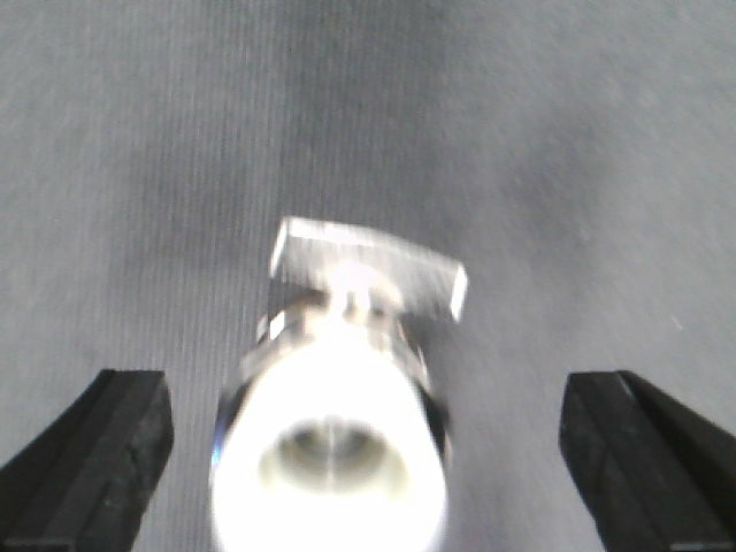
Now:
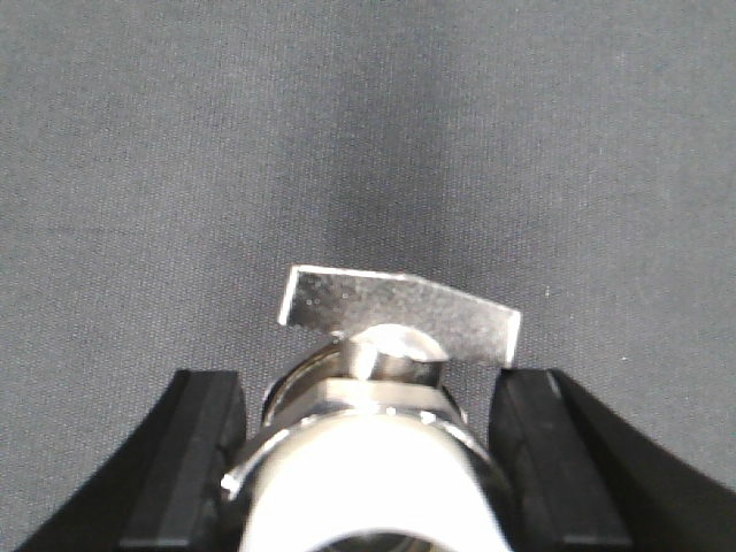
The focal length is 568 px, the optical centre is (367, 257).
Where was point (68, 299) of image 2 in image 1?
out of view
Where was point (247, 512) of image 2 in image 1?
moved
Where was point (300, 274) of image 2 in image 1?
moved
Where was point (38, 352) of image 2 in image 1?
out of view
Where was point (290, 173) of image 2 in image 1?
[198, 36]
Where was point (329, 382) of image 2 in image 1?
moved
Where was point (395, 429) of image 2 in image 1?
moved
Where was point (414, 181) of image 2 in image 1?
[396, 55]
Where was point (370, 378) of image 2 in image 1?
moved
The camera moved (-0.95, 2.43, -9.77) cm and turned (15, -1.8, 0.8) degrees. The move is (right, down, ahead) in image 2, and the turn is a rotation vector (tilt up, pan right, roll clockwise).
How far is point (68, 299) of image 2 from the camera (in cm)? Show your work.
In image 1: out of view, so can't triangulate
Depth ≈ 28.9 cm
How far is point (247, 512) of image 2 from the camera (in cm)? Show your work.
In image 1: it moved, so can't triangulate
Depth ≈ 8.9 cm
